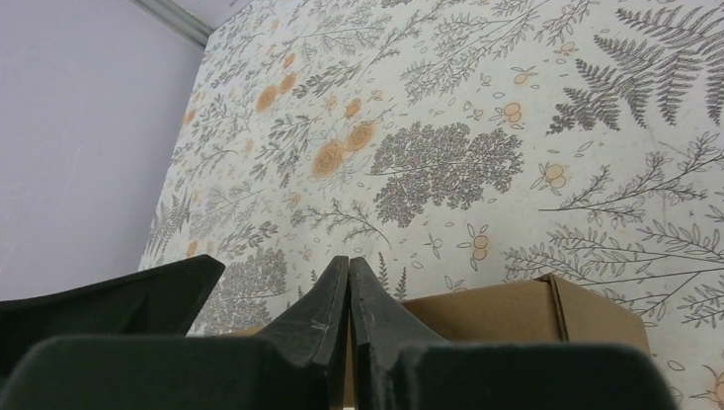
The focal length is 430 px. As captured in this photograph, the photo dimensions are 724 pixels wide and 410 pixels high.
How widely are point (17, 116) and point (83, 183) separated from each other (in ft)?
0.389

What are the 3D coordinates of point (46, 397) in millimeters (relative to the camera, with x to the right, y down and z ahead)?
(-23, 14, 30)

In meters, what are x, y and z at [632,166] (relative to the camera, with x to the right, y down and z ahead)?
(0.146, -0.021, 0.233)

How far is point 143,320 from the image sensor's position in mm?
178

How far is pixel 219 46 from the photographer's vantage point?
2.384ft

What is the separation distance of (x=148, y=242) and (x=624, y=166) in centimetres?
60.5

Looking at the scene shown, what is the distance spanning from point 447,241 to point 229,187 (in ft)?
1.052

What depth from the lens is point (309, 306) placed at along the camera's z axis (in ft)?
0.318

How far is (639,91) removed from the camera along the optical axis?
0.806 feet

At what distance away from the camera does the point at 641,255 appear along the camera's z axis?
21.4 centimetres

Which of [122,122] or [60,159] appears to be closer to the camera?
[60,159]

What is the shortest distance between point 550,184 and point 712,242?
83 mm

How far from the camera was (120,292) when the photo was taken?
0.175 m

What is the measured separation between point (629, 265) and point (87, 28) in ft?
2.587

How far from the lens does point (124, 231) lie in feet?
2.149

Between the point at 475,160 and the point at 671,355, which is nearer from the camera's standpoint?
the point at 671,355

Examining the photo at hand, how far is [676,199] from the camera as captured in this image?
214mm

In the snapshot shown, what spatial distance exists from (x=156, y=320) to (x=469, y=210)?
0.653 feet

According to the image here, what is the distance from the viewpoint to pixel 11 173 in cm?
55.9

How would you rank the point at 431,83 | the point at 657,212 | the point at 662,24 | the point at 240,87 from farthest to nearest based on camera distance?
the point at 240,87 > the point at 431,83 > the point at 662,24 > the point at 657,212

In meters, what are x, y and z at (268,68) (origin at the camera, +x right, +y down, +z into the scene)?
(-0.125, -0.182, 0.571)

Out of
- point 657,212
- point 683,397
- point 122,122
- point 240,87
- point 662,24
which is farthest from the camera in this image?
point 122,122

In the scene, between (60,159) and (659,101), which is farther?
(60,159)
